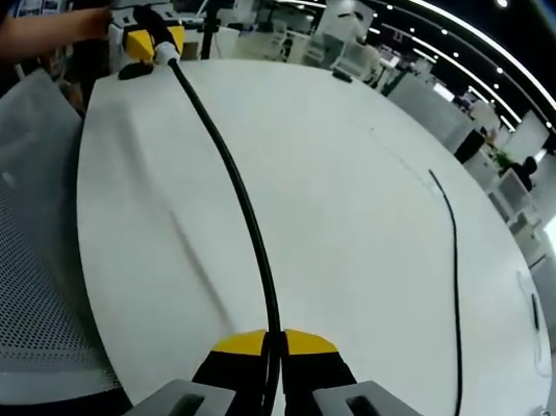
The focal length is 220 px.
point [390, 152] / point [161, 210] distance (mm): 476
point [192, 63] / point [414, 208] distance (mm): 700
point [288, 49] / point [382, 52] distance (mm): 1695
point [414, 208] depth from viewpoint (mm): 335
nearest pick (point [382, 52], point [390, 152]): point [390, 152]
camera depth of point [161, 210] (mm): 199
